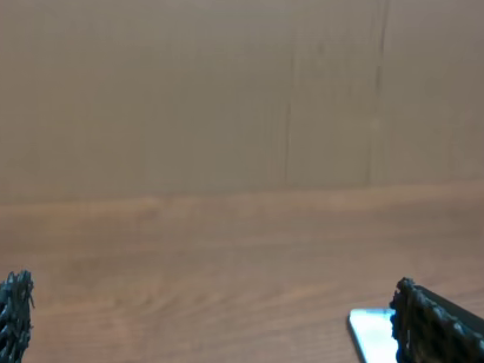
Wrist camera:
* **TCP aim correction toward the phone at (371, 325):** 15.2 centimetres to the right and 23.2 centimetres down
